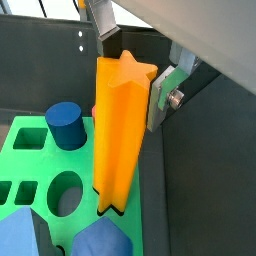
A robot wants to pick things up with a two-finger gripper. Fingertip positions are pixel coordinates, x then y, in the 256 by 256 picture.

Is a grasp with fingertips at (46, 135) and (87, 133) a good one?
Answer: Yes

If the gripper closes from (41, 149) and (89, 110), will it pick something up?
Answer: Yes

